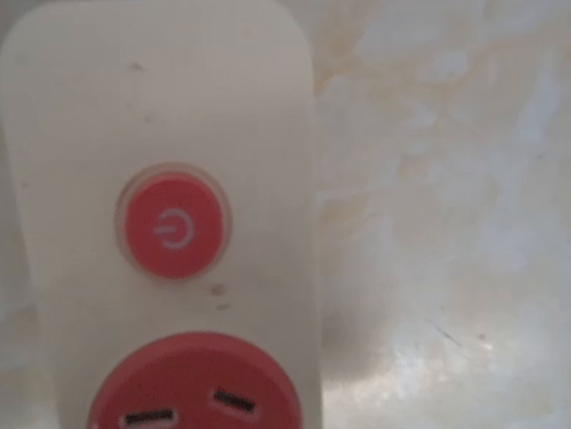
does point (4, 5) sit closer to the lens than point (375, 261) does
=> Yes
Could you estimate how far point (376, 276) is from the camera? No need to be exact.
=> Roughly 112 millimetres
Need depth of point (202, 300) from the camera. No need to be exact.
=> Roughly 74 millimetres
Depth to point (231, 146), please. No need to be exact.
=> Roughly 71 millimetres
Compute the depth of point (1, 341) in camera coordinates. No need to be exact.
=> Roughly 95 millimetres
